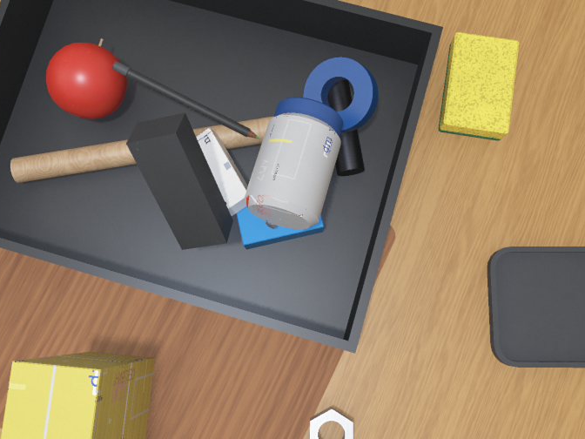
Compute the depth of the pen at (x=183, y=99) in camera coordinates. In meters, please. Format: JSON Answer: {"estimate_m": 0.600}
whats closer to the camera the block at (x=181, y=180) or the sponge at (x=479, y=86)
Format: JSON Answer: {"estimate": "block"}
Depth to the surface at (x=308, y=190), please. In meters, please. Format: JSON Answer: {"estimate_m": 0.525}
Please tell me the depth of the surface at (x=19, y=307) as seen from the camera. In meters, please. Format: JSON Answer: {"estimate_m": 0.621}
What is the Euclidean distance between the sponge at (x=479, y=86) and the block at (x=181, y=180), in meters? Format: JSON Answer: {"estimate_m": 0.306}
